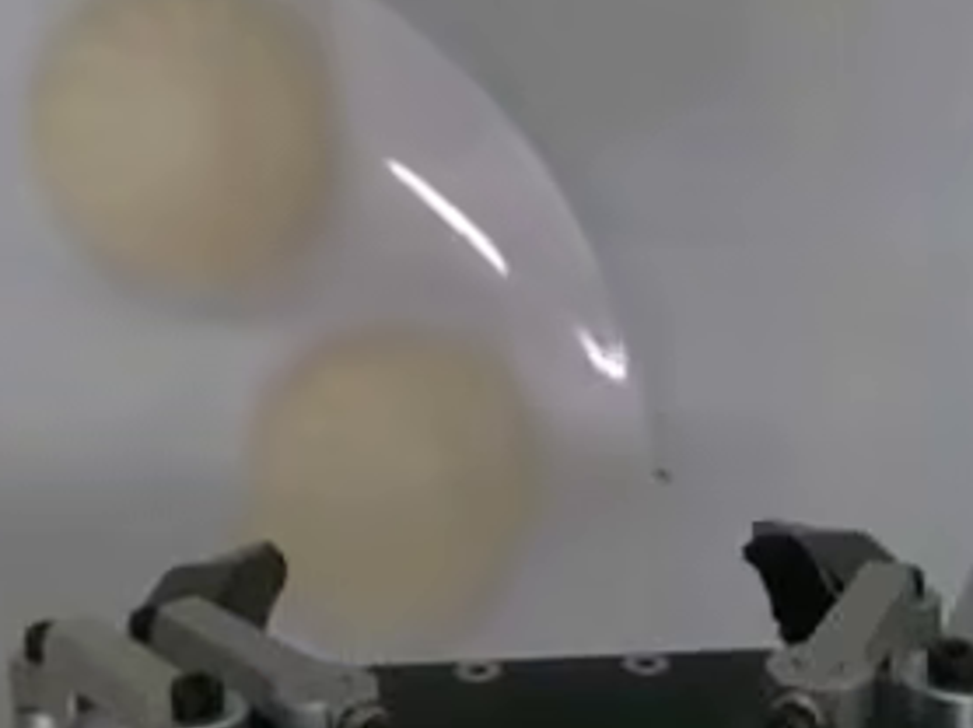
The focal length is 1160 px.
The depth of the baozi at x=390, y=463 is 33.1 centimeters.
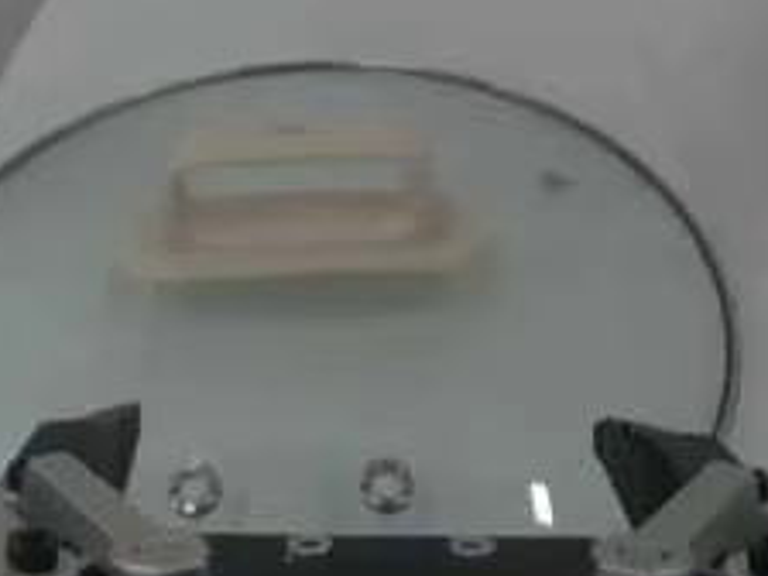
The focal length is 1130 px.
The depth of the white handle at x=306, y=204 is 36.2 centimeters.
